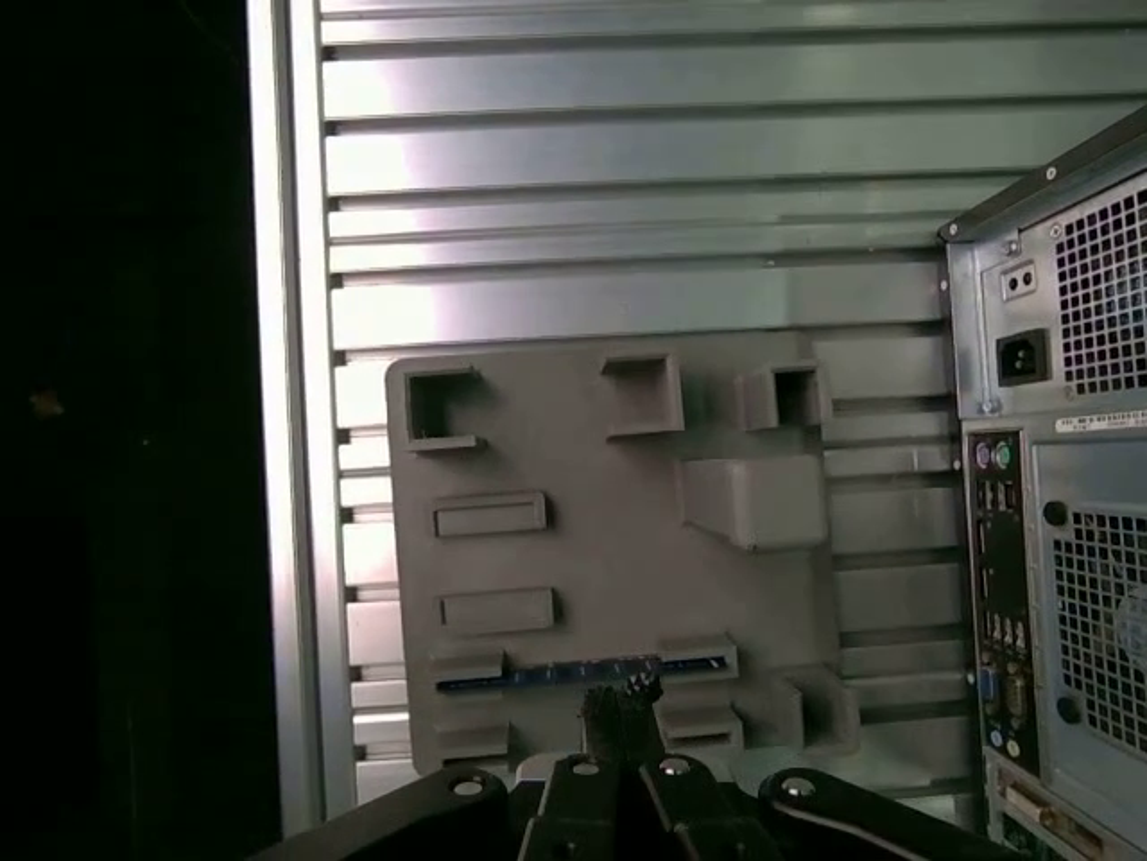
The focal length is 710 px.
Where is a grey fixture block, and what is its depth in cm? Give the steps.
Position in the image: (762, 503)
Opposite edges: (751, 459), (755, 549)
Size in pixels = √((755 − 751)² + (549 − 459)²) = 90 px
True size ≈ 2.8 cm
Depth = focal length × true size / size in pixels = 710 × 2.8 / 90 = 22.1 cm
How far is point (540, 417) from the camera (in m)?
0.355
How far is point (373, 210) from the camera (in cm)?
36.4
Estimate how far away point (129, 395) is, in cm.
114.6
